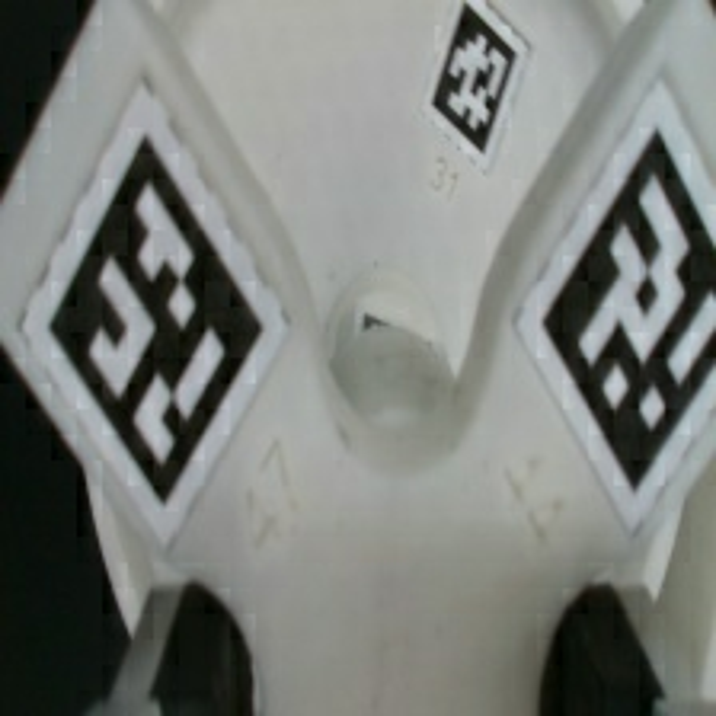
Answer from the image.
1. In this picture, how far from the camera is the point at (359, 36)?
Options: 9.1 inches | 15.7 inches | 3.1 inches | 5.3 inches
5.3 inches
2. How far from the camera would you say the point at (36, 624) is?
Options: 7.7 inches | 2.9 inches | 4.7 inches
7.7 inches
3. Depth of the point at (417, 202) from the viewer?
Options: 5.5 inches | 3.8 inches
5.5 inches
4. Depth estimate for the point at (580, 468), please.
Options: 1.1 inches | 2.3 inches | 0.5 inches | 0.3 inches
2.3 inches
